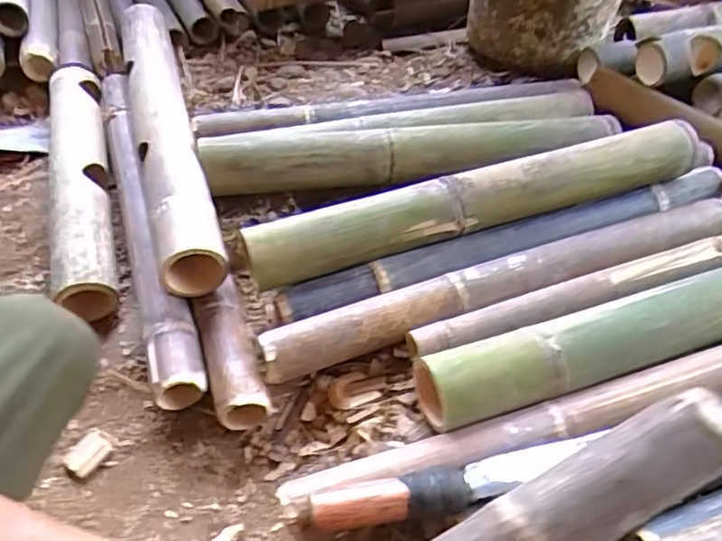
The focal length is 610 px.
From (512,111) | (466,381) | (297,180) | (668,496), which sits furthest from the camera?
(512,111)

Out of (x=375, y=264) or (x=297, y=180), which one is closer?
(x=375, y=264)

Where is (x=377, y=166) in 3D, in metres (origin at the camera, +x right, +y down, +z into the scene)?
(0.022, -0.142, 0.841)

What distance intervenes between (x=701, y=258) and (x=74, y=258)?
0.74 metres

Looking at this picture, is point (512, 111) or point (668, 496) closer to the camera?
point (668, 496)

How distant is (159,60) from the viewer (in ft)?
2.97

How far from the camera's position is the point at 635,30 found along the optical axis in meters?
1.14

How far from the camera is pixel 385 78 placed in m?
1.15

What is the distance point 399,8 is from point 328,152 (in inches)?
21.00

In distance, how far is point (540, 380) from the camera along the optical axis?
1.941 ft

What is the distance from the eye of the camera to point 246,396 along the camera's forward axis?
2.048ft

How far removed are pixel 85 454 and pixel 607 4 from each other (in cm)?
104.9

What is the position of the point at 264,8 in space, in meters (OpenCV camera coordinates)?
(-0.181, -0.495, 1.159)

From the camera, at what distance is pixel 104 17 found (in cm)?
113.3

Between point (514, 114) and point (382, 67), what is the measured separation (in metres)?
0.31

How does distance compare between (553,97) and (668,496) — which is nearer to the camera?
(668,496)

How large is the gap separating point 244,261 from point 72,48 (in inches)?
23.54

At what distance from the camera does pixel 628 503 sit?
1.281 ft

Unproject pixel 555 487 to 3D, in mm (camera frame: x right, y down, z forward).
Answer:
(127, 142, 400)

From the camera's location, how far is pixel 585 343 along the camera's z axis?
0.61 metres

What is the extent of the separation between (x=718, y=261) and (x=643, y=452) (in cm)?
41.8

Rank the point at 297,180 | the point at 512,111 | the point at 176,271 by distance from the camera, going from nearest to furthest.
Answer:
the point at 176,271, the point at 297,180, the point at 512,111

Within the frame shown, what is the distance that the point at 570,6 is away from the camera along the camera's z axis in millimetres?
1025
